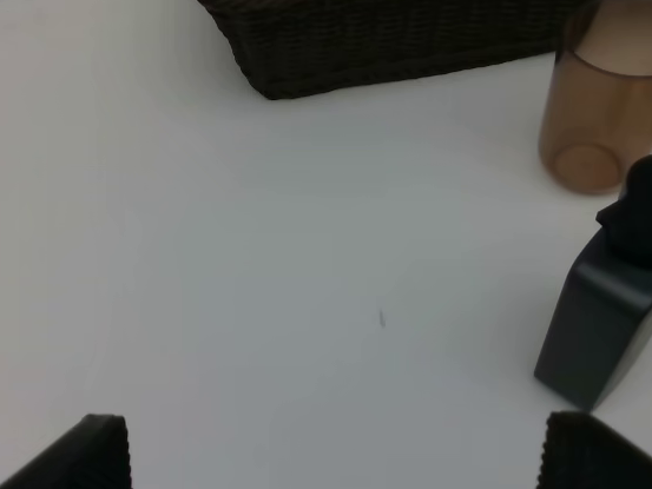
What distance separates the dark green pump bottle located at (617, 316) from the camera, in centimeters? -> 28.4 centimeters
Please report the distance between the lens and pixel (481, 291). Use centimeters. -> 39.7 centimeters
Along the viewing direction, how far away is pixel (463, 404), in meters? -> 0.356 meters
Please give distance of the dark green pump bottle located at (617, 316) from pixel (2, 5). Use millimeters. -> 508 millimeters
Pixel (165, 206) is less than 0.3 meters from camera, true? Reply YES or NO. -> NO
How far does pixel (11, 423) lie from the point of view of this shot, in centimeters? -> 35.4 centimeters
